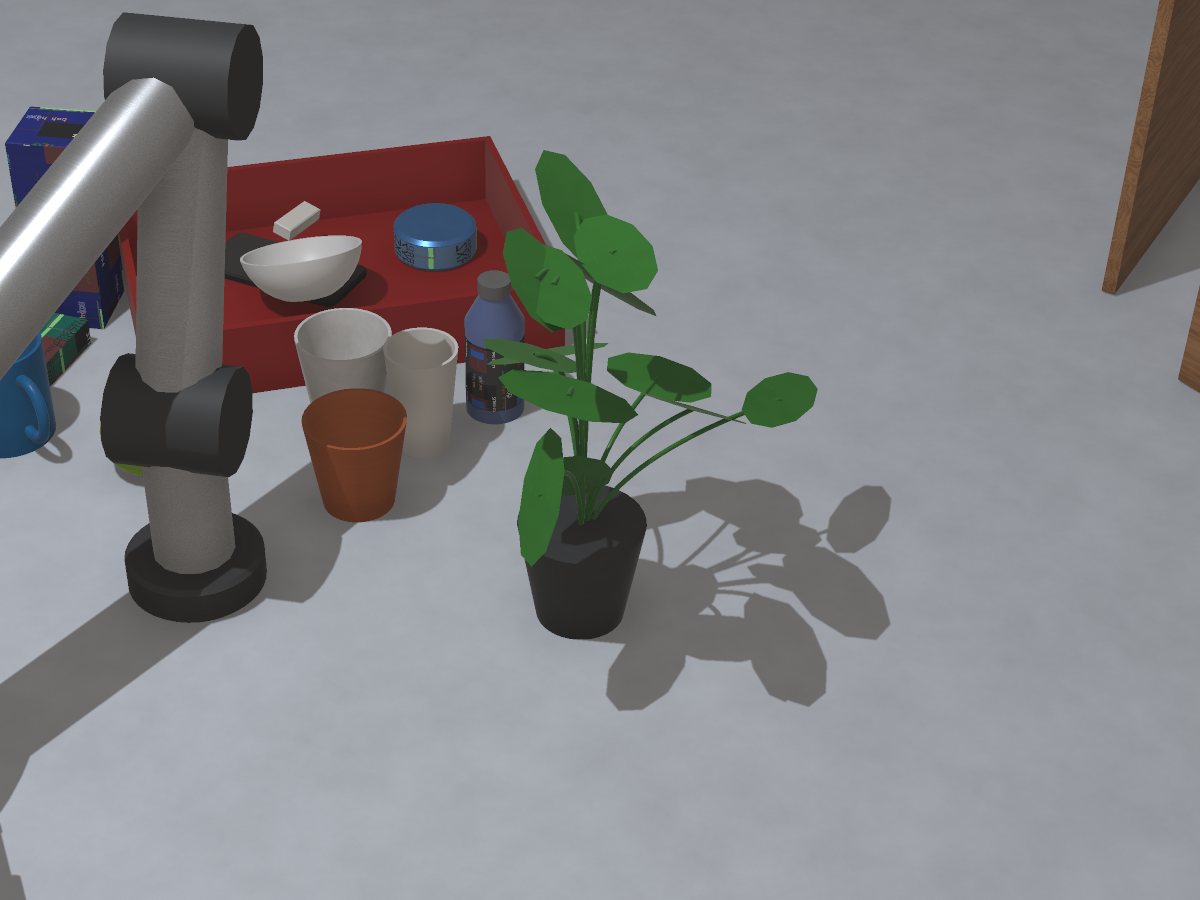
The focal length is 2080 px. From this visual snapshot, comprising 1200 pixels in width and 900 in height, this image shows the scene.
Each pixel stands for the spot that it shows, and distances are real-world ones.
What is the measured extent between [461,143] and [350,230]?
0.489 feet

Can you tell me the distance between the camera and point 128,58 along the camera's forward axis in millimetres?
1524

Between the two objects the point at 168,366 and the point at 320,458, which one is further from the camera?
the point at 320,458

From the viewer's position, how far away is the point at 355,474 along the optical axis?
5.798 feet

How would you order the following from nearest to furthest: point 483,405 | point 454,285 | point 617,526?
point 617,526, point 483,405, point 454,285

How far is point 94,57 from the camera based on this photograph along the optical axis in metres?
2.503

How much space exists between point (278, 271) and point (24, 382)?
0.935 feet

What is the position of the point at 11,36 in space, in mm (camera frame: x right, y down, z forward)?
(-718, -505, 2543)

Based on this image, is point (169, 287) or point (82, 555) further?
point (82, 555)

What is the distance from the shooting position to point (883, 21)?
2635 millimetres

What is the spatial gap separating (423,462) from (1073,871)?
2.265 ft

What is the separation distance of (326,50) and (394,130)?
22.1cm

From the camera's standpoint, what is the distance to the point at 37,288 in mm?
1462

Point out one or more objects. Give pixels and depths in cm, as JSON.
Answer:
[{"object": "can", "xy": [435, 237], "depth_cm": 211.9}, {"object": "cup", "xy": [423, 386], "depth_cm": 182.9}]

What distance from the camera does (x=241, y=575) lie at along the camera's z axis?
169.8cm

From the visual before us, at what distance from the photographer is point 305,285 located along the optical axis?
2006mm

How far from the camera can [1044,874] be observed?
1.508 m

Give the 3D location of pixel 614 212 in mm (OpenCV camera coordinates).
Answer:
(16, -256, 2242)
